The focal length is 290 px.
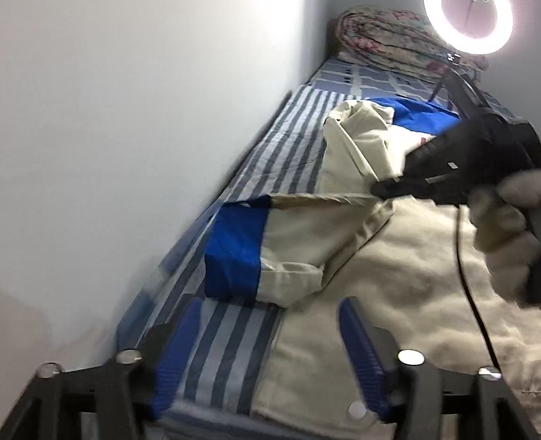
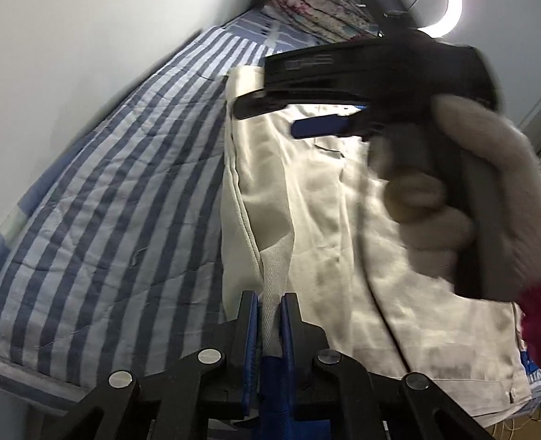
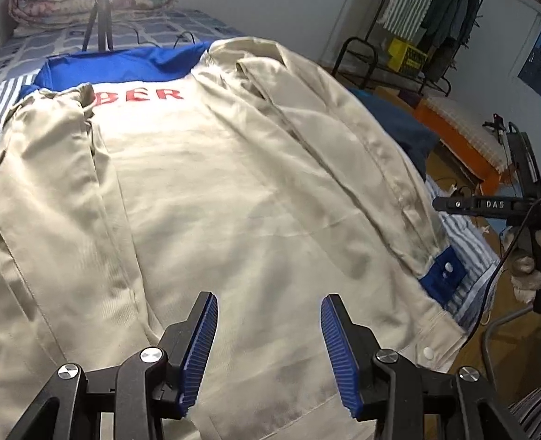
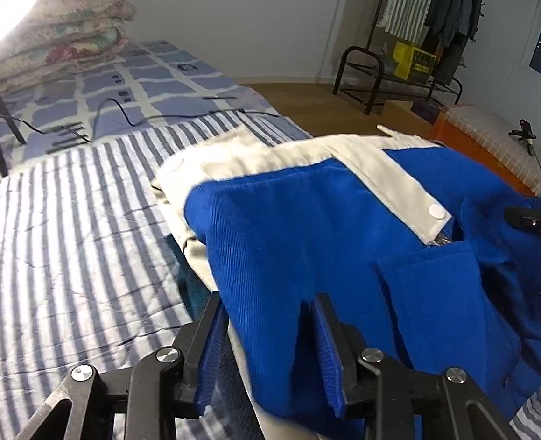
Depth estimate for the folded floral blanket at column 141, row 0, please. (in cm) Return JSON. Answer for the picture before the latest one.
{"estimate_cm": 80.1}
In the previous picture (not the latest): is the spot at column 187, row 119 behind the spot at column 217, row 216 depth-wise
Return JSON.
{"estimate": true}
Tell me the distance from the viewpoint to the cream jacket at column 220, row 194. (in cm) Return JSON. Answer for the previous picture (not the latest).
{"estimate_cm": 29.3}
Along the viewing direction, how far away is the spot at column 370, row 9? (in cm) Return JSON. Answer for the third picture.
{"estimate_cm": 180.4}
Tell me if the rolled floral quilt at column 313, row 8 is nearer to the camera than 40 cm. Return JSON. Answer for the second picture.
{"estimate": false}
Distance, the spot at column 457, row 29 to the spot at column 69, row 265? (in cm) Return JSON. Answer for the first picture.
{"estimate_cm": 89.0}
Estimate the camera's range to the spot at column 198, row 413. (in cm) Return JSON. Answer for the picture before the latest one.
{"estimate_cm": 14.9}
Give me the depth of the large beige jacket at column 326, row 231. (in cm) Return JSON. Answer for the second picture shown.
{"estimate_cm": 26.3}
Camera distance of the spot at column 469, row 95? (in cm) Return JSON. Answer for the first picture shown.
{"estimate_cm": 14.7}
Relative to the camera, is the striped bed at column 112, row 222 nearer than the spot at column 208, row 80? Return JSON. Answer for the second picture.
{"estimate": true}
